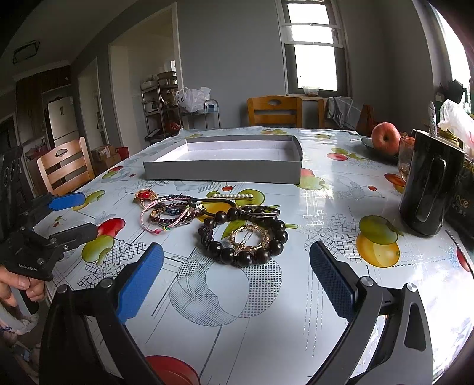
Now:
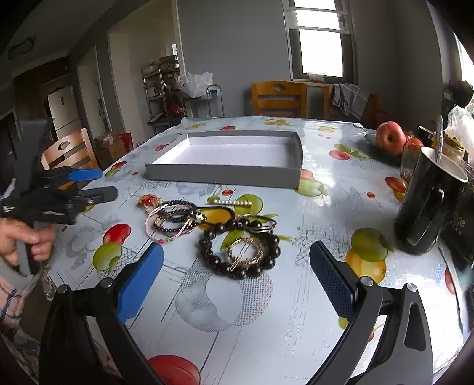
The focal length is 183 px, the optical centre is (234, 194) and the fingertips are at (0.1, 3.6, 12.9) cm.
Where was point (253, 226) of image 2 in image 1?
[257, 212]
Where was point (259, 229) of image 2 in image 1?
[263, 215]
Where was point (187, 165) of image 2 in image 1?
[187, 161]
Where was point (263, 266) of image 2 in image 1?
[270, 250]
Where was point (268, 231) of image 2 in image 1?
[273, 217]
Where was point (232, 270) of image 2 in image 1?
[236, 255]
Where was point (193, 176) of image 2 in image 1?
[192, 173]
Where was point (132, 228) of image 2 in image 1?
[127, 221]
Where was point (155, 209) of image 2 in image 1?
[151, 203]
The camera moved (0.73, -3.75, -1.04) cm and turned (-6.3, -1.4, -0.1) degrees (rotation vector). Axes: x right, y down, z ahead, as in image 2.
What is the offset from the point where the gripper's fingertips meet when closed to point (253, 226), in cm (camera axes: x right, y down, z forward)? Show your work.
Match in image 1: (257, 212)
Lens distortion: small
With the camera's turn undone = (257, 212) rotated by (6.3, 1.4, 0.1) degrees = (261, 192)
Parallax in y = 192 − 226 = -34 px
Pixels from centre = 192 − 194 = -2 px
Depth = (focal length × move down − pixels from centre × move ahead) / parallax = (183 × (-3.75) − (-2) × (-1.04)) / (-34) = (-686.25 − 2.08) / (-34) = -688.33 / (-34) = 20.2 cm
Right of the camera = (x − centre x) × depth / focal length = (253 − 234) × 20.2 / 183 = 2.1 cm
Down from the camera = (y − centre y) × depth / focal length = (226 − 194) × 20.2 / 183 = 3.5 cm
From the fingertips = (right, down, depth) − fingertips = (2.1, 3.5, 20.2) − (0.1, 3.6, 12.9) = (2.0, -0.1, 7.3) cm
Between the fingers? no
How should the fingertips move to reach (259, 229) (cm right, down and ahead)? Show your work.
Match in image 1: (263, 215)
Lens distortion: small
With the camera's turn undone = (263, 215) rotated by (6.3, 1.4, 0.1) degrees = (267, 195)
Parallax in y = 195 − 229 = -34 px
Pixels from centre = 195 − 194 = 1 px
Depth = (focal length × move down − pixels from centre × move ahead) / parallax = (183 × (-3.75) − 1 × (-1.04)) / (-34) = (-686.25 − (-1.04)) / (-34) = -685.21 / (-34) = 20.2 cm
Right of the camera = (x − centre x) × depth / focal length = (259 − 234) × 20.2 / 183 = 2.8 cm
Down from the camera = (y − centre y) × depth / focal length = (229 − 194) × 20.2 / 183 = 3.9 cm
From the fingertips = (right, down, depth) − fingertips = (2.8, 3.9, 20.2) − (0.1, 3.6, 12.9) = (2.7, 0.3, 7.3) cm
Between the fingers? no
